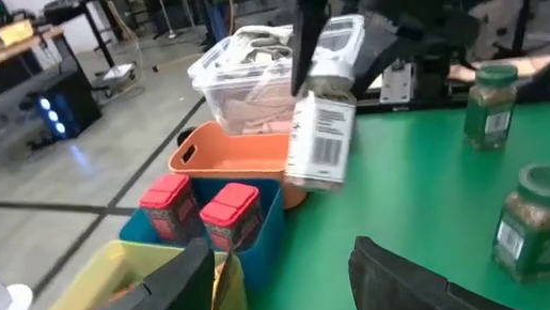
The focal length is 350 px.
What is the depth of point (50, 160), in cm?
293.6
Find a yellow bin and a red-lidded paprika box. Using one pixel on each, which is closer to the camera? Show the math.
Yellow bin: pixel (125, 261), depth ≈ 42.1 cm
Red-lidded paprika box: pixel (232, 213), depth ≈ 37.8 cm
Compare the depths: 37.8 < 42.1
Closer: red-lidded paprika box
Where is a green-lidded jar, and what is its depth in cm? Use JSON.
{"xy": [543, 213], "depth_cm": 27.8}
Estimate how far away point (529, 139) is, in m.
0.478
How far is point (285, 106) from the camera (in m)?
0.522
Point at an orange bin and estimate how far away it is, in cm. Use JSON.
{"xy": [220, 155], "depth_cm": 60.4}
